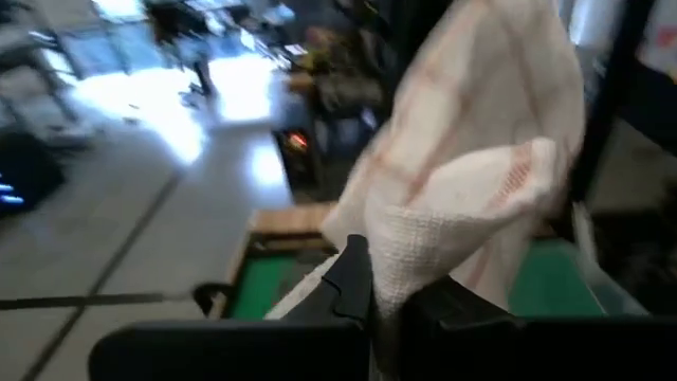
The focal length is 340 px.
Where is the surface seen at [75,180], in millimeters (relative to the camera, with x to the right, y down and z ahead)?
(-2364, -115, 3008)

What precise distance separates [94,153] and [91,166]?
292 mm

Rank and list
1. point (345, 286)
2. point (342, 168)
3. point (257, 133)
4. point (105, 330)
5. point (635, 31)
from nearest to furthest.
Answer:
point (345, 286)
point (635, 31)
point (105, 330)
point (342, 168)
point (257, 133)

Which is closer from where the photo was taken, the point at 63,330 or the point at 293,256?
the point at 293,256

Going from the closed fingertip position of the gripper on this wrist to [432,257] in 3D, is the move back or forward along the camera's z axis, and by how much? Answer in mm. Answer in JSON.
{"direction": "back", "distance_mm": 34}

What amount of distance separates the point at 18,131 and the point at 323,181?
2477 millimetres

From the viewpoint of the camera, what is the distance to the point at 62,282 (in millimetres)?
2034

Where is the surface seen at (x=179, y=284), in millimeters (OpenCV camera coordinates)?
(-910, 508, 1906)

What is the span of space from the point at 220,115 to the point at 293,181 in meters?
1.829

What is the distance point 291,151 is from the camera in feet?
7.658

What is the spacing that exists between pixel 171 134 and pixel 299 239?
10.594ft

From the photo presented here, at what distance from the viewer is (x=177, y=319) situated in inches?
67.90

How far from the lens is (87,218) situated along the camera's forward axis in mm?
2528

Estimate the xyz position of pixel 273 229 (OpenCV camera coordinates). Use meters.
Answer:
(-0.177, 0.093, 0.889)

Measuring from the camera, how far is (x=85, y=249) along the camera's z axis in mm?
2252

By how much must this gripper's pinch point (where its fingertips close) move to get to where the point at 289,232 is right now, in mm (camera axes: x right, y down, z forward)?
(-144, 80, 764)

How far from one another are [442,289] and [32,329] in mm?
2480

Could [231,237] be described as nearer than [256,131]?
Yes

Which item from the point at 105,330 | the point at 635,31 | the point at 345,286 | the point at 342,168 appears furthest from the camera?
the point at 342,168

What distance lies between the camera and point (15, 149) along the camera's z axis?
2646 mm

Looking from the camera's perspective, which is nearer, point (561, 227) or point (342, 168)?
point (561, 227)

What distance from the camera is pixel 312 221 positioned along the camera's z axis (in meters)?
0.901

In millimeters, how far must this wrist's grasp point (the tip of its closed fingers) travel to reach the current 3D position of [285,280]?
667

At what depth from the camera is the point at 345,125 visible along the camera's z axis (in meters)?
2.654

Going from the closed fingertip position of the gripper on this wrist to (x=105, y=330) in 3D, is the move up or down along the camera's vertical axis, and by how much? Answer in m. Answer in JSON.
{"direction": "down", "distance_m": 0.679}

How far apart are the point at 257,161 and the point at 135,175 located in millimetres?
1078

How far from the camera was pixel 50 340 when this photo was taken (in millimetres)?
1716
